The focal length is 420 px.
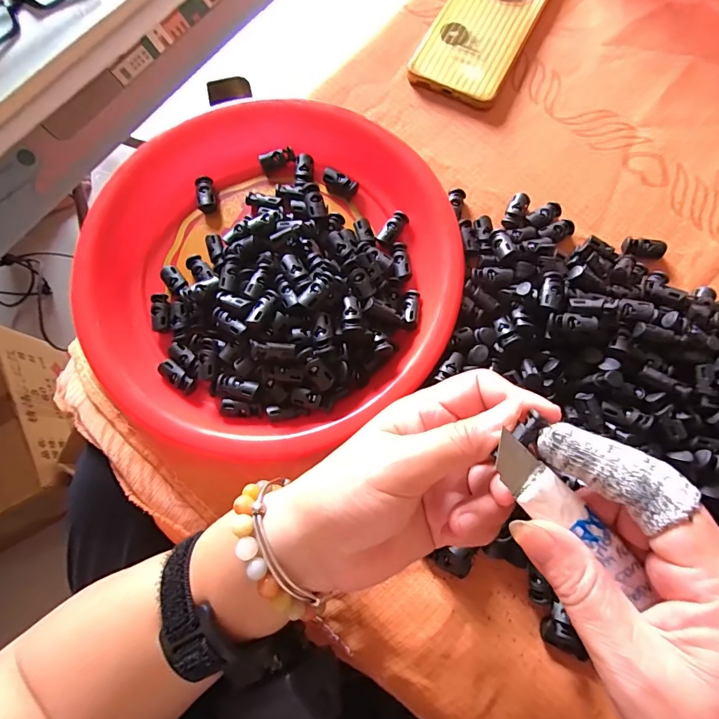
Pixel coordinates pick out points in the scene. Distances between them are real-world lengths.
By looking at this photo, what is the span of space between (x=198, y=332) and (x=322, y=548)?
17.5cm

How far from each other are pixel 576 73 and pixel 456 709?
18.51 inches

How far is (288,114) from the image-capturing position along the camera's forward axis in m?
0.32

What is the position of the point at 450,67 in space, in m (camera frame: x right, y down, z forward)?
(0.074, -0.237, 0.344)

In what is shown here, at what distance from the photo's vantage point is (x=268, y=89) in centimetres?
93.0

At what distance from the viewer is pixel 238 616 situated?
8.04 inches

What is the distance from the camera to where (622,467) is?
0.15 metres

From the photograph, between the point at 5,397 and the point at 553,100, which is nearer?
the point at 553,100

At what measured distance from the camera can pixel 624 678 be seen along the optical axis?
5.49 inches

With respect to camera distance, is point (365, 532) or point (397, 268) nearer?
point (365, 532)

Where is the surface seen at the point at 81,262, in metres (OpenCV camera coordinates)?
(-0.192, -0.067, 0.292)

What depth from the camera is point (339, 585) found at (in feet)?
0.64

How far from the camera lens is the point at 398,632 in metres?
0.25

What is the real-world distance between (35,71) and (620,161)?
0.47 metres

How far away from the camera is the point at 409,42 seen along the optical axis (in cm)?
35.8

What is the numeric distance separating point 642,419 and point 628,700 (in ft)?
0.50

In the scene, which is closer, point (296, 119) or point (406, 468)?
point (406, 468)

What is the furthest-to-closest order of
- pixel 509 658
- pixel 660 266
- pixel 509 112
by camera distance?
pixel 509 112 → pixel 660 266 → pixel 509 658

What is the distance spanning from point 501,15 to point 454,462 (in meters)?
0.39

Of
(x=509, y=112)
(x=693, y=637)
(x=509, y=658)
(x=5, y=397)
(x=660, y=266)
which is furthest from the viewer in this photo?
(x=5, y=397)

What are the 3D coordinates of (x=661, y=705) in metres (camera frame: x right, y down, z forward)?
(0.095, 0.109, 0.134)

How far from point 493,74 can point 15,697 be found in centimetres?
50.3

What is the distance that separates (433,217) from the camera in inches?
11.92
